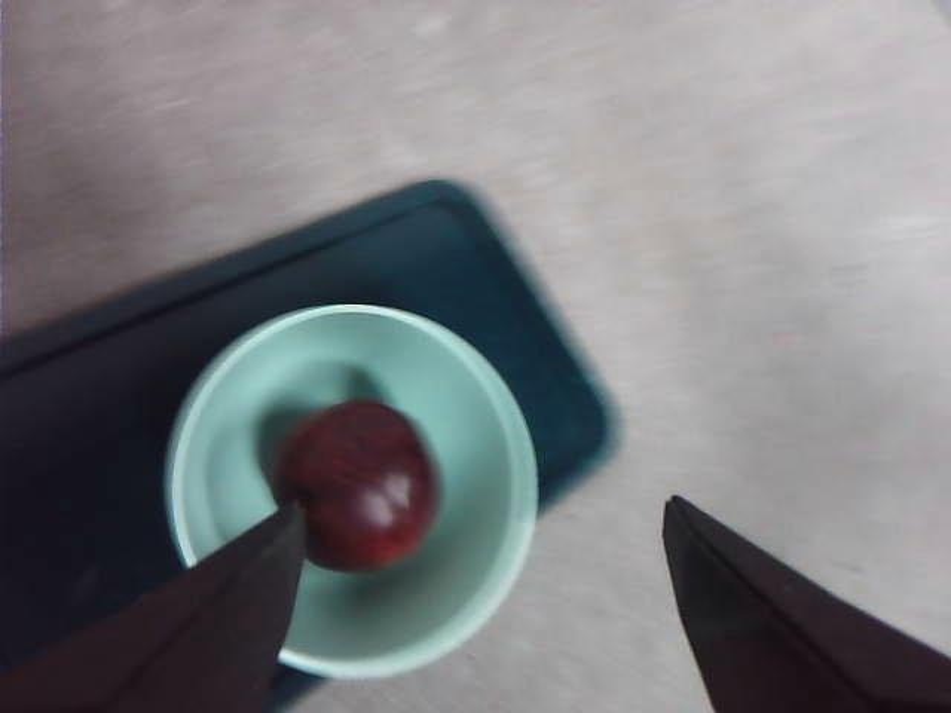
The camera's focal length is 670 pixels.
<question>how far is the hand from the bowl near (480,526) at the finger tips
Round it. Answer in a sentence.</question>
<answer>The separation between the fingertips and the bowl near (480,526) measures 14 cm.</answer>
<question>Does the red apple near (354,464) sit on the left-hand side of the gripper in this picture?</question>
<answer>Yep</answer>
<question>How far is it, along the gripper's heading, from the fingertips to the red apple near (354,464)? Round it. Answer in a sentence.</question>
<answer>Measured along the approach axis, the fingertips are short of the red apple near (354,464) by 10 cm.</answer>
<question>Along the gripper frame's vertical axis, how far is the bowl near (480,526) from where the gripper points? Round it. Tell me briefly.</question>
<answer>Shift 8 cm down.</answer>
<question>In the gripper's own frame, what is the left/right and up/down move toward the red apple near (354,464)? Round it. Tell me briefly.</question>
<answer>Move 5 cm to the left and 4 cm down.</answer>
